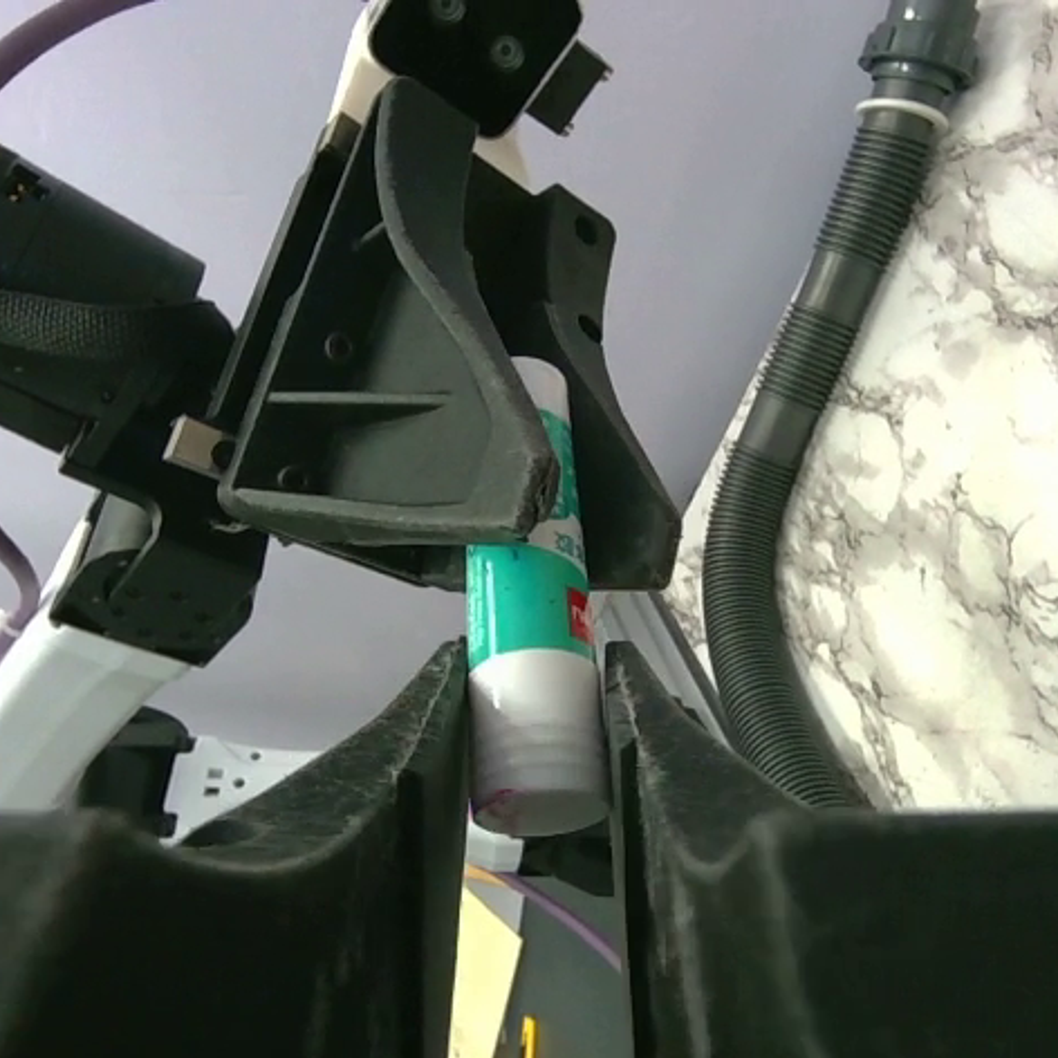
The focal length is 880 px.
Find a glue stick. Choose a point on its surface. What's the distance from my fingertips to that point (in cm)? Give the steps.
Where the fingertips would meet: at (548, 659), depth ≈ 14.9 cm
Glue stick: at (534, 684), depth ≈ 12.2 cm
Ahead = object depth − fingertip depth = 12.2 − 14.9 = -2.7 cm
Right of the fingertips ≈ -0.1 cm
Down from the fingertips ≈ 0.0 cm
Total distance = √(ahead² + right² + down²) = √((-2.7)² + (-0.1)² + 0.0²) = 2.7 cm
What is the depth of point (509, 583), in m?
0.128
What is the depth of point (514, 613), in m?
0.126
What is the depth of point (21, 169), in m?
0.216
